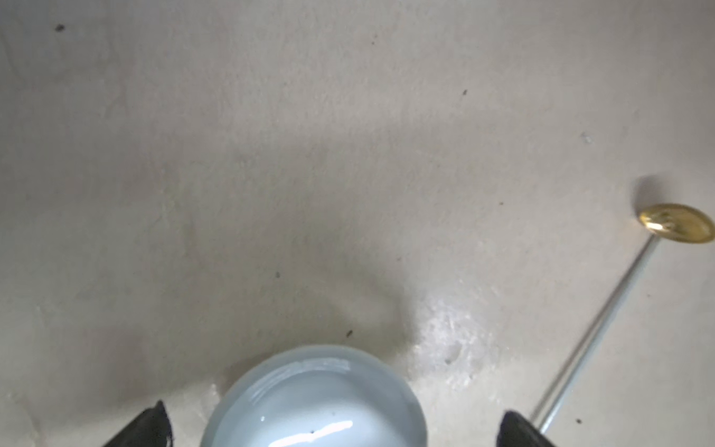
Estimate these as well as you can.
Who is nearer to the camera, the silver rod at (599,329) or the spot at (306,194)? The spot at (306,194)
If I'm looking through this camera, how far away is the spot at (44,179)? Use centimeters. 9.6 centimeters
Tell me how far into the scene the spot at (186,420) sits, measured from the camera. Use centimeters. 11.3 centimeters
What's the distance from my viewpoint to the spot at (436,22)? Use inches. 4.4 inches
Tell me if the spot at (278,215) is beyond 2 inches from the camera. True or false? True
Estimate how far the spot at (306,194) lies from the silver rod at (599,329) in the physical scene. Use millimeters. 119 millimeters
